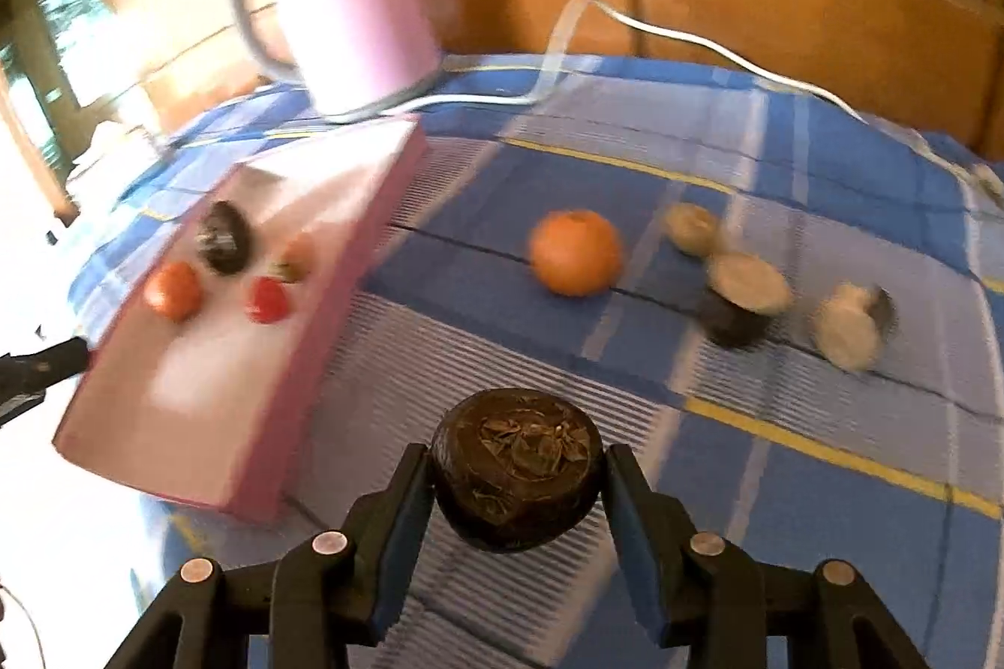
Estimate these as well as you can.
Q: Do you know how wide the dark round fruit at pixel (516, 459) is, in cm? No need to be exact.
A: I'd say 4 centimetres.
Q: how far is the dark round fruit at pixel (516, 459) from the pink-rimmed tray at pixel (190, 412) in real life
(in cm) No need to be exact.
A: Straight line: 19 centimetres.
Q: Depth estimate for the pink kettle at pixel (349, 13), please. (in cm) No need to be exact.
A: Looks like 34 centimetres.
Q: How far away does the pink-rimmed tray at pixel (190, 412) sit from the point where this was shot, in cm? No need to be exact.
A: It's about 20 centimetres away.
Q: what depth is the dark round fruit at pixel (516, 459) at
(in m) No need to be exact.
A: About 0.10 metres.
